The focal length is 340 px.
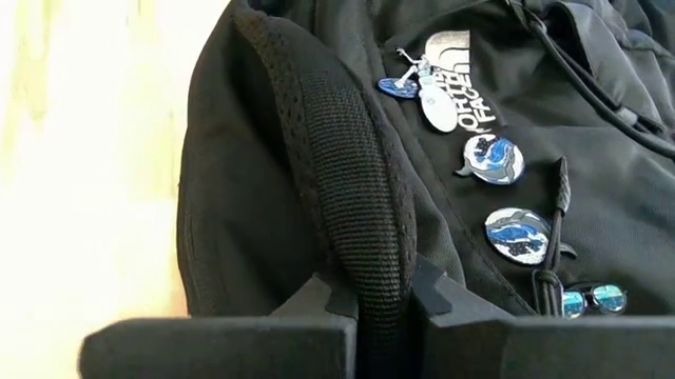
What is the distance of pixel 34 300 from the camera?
0.476 feet

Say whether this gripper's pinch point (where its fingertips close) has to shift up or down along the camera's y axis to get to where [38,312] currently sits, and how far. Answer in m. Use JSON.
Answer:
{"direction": "down", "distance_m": 0.033}

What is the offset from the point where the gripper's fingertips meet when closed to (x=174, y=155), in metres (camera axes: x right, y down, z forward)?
(-0.103, -0.039, 0.083)

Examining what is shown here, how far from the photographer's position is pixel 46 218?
0.516 ft

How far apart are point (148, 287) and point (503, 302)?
0.172m

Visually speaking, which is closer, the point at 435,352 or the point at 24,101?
the point at 435,352

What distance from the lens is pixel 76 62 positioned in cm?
18.9

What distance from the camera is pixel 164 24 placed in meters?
0.220

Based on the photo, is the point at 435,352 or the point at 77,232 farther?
the point at 77,232

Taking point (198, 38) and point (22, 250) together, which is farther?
point (198, 38)

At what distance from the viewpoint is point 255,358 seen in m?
0.035

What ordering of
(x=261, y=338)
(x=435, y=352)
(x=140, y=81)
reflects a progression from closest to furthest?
(x=261, y=338)
(x=435, y=352)
(x=140, y=81)

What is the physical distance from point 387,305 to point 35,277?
0.164 metres

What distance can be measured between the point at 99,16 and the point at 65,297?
0.165 meters

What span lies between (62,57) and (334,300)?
0.218 meters

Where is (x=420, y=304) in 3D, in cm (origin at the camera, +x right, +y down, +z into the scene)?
(1.5, 2.1, 6.3)

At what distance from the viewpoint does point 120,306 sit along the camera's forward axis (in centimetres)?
15.7

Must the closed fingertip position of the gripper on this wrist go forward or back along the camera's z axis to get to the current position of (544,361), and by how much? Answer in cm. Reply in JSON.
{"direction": "back", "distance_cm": 7.4}

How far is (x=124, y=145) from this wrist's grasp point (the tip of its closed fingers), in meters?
0.152

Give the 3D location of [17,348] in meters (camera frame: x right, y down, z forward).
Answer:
(-0.130, 0.064, 0.138)

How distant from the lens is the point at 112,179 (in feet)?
0.573

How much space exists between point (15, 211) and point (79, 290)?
47 millimetres

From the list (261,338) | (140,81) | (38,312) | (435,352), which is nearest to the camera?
(261,338)

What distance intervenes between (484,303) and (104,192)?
7.18 inches

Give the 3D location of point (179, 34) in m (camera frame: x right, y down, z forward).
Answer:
(-0.104, -0.103, 0.222)

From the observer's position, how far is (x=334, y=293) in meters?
0.066

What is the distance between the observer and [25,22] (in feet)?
0.608
